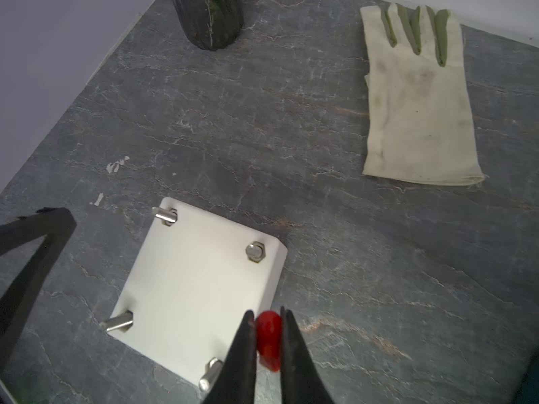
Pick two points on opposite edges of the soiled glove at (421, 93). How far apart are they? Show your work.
Actual size ≈ 12.5 cm
Edges: (368, 95), (467, 93)
Size in the image = √((467 − 368)² + (95 − 93)²) = 99 px
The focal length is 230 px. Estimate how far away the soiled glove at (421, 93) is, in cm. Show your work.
Depth = focal length × actual size / size in the image = 230 × 12.5 / 99 = 29.0 cm
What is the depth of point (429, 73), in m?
0.293
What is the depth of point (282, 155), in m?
0.310
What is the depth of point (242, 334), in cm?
8.5
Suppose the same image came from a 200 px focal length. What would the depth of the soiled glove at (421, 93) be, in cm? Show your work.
Depth = focal length × actual size / size in the image = 200 × 12.5 / 99 = 25.3 cm
